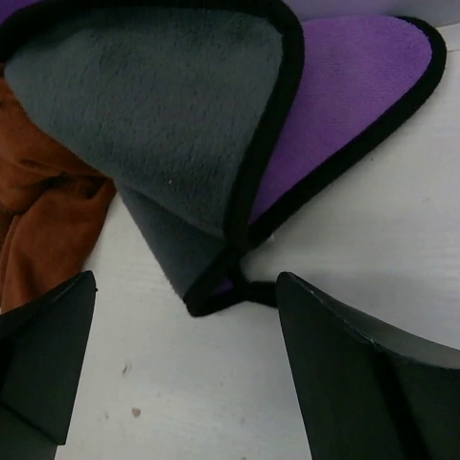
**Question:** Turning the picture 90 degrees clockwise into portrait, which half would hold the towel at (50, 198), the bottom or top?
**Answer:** Top

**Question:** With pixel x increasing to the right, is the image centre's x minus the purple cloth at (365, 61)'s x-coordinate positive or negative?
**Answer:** Negative

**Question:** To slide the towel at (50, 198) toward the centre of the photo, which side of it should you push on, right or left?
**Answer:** Left

